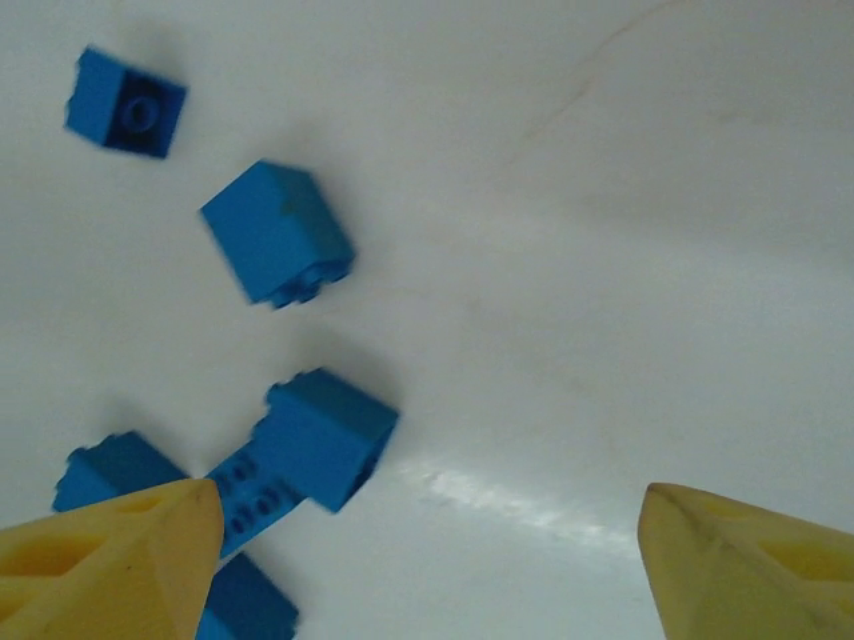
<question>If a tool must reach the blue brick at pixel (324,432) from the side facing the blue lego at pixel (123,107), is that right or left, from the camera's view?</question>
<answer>left</answer>
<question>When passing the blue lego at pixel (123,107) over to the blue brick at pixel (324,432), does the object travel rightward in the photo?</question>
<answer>yes</answer>
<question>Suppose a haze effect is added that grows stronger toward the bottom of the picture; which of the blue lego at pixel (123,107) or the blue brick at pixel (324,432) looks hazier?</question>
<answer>the blue brick</answer>
